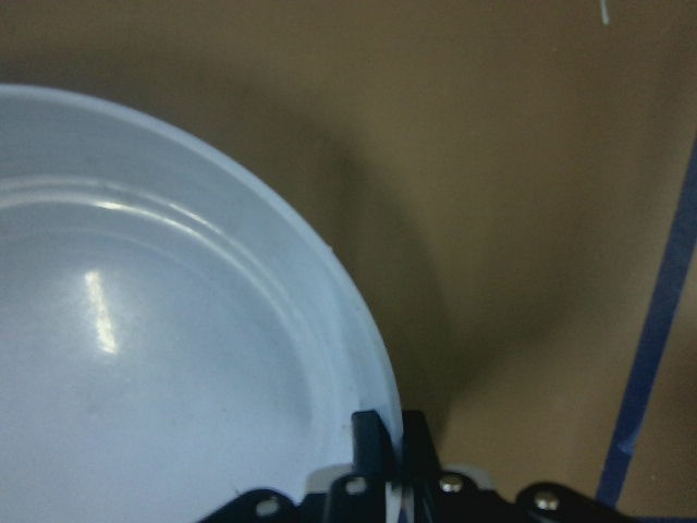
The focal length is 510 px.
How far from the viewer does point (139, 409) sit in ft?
0.530

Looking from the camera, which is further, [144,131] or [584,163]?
[584,163]

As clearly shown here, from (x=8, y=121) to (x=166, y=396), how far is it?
3.52 inches

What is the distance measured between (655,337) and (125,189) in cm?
17.7

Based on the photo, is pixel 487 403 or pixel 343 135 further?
pixel 487 403

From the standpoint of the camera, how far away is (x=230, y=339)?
0.156m

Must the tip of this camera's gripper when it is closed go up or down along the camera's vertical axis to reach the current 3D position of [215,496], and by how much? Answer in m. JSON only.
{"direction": "down", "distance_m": 0.022}

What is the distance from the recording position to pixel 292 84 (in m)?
0.146

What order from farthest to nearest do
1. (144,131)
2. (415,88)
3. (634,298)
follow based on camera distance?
(634,298) → (415,88) → (144,131)

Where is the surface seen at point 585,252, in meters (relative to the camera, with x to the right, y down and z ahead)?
(0.076, -0.003, 0.164)

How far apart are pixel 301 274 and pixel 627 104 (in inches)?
4.33

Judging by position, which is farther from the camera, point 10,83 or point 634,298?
point 634,298

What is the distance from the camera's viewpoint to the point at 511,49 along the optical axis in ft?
0.477

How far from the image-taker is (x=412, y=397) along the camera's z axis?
0.579 ft

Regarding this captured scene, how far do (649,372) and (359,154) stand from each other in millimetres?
128

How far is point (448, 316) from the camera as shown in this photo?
16.8 centimetres

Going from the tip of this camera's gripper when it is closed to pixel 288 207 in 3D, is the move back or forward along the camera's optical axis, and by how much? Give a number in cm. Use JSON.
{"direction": "back", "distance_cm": 2.6}

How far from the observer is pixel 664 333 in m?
0.174

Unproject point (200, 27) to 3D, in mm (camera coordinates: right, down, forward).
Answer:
(-41, -65, 140)

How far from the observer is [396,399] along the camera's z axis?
0.144 meters

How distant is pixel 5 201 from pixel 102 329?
0.045 m

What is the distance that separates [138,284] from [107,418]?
0.047m

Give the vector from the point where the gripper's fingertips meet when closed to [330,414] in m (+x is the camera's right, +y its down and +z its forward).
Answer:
(-0.018, -0.009, 0.000)

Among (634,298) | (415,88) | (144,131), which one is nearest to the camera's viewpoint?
(144,131)

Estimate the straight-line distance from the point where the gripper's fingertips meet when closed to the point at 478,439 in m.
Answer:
0.042

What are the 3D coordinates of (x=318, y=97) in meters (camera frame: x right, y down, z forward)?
(-0.009, -0.048, 0.147)

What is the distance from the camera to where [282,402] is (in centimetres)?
16.3
